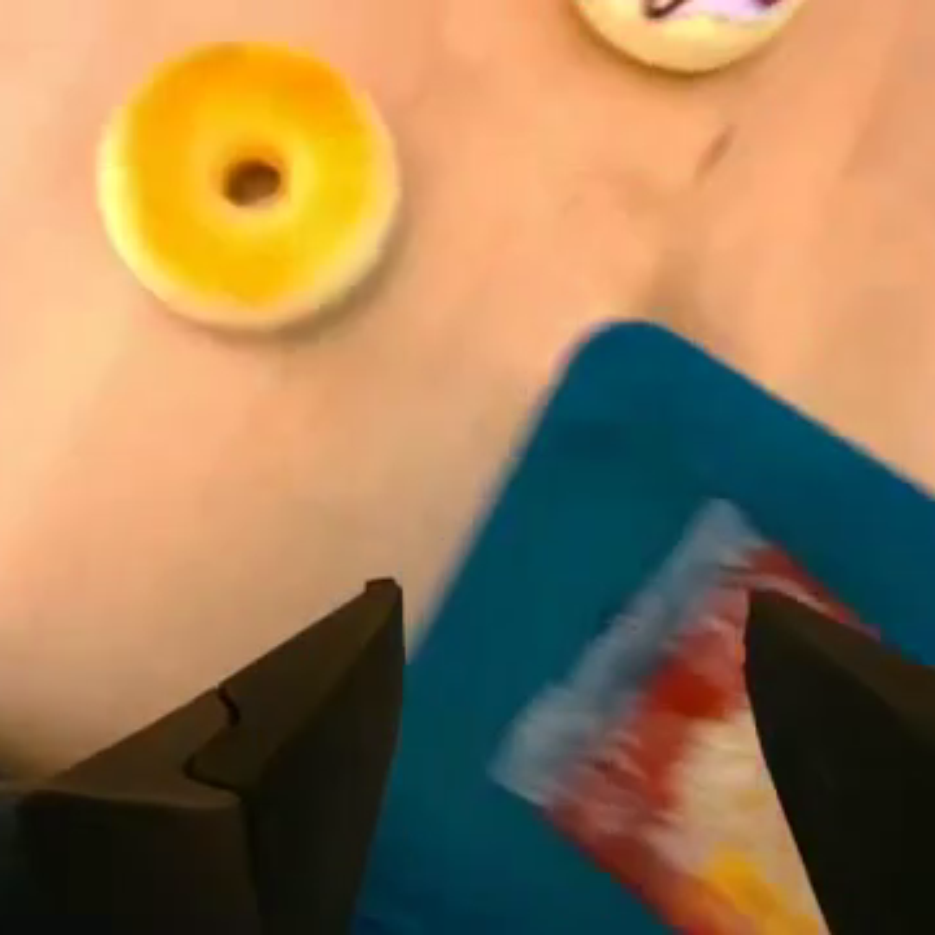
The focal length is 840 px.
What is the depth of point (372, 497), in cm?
26.1
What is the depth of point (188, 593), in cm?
25.2
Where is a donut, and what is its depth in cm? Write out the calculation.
Location: (245, 144)
Edges: (146, 82), (351, 288)
Apparent span = √((351 − 146)² + (288 − 82)²) = 291 px
True span ≈ 8.0 cm
Distance = focal length × true span ÷ apparent span = 840 × 8.0 ÷ 291 = 23.1 cm
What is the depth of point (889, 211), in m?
0.29
